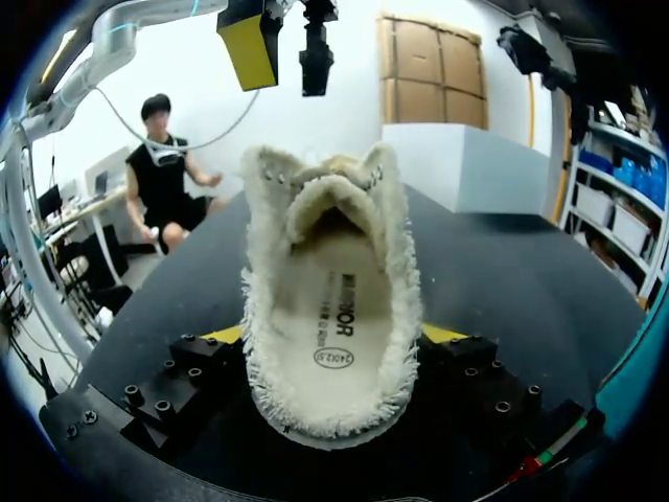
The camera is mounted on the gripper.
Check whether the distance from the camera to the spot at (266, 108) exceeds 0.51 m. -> Yes.
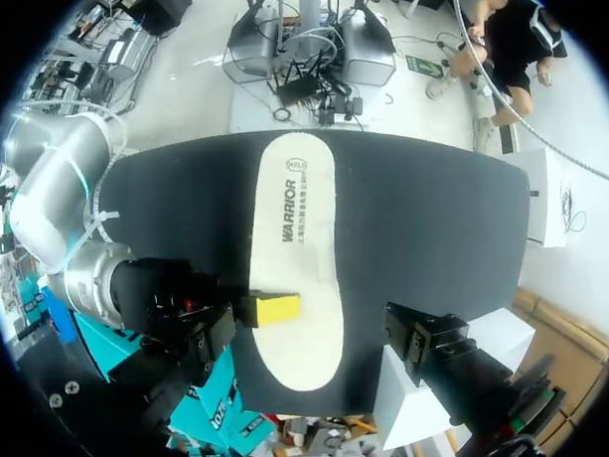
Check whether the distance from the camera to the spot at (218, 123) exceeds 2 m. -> No.
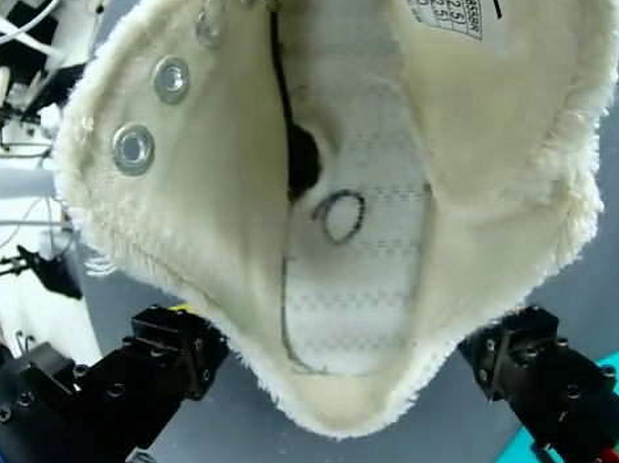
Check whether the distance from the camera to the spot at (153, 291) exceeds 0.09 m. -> Yes.
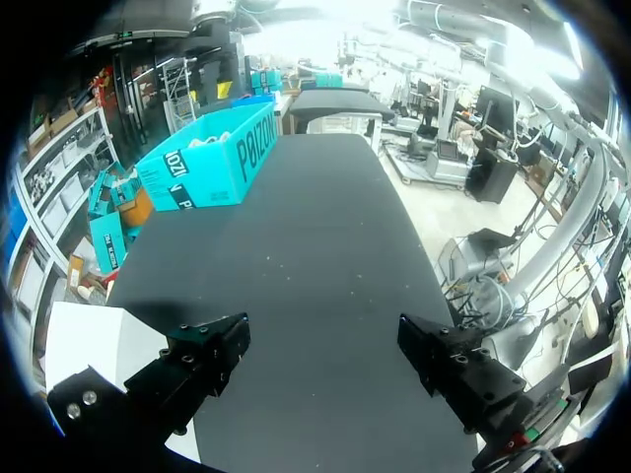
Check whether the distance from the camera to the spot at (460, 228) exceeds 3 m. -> No.
